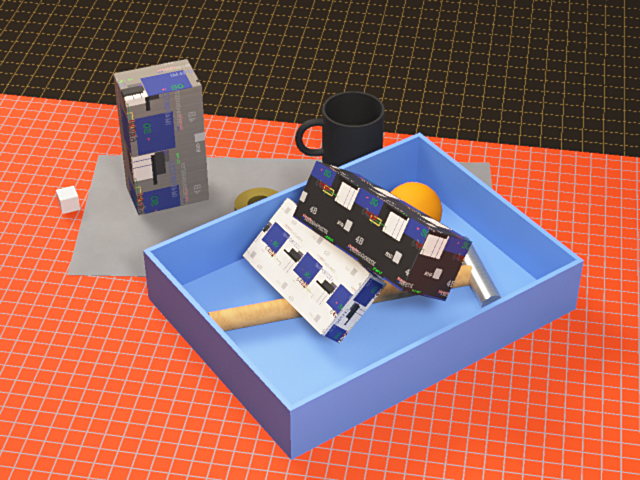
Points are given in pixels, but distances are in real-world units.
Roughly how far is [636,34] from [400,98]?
0.721 metres

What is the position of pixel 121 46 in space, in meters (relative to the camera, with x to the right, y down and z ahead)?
(-0.531, -0.517, 3.637)

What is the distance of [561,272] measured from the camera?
4.997ft

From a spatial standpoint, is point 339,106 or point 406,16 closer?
point 339,106

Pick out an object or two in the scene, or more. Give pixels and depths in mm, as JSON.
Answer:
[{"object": "box", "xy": [162, 136], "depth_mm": 1653}, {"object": "block", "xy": [68, 199], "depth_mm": 1708}]

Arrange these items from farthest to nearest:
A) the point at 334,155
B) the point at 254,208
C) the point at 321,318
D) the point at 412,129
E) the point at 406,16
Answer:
the point at 406,16 > the point at 412,129 > the point at 334,155 > the point at 254,208 > the point at 321,318

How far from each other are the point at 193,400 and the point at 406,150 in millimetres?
450

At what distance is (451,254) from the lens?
1.454 metres

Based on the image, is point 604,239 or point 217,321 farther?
point 604,239

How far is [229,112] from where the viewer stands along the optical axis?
340.3 centimetres

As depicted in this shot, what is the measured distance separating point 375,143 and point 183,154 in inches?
9.88

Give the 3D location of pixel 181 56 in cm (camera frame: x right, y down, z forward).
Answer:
(-36.6, -48.6, 359.9)

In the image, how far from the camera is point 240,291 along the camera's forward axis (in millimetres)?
1604

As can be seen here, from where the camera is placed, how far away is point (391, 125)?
11.029 ft

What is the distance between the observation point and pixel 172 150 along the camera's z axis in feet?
5.483

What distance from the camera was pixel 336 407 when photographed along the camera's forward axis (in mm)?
1408

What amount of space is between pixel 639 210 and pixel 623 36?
6.756 ft

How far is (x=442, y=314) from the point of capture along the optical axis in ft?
5.165
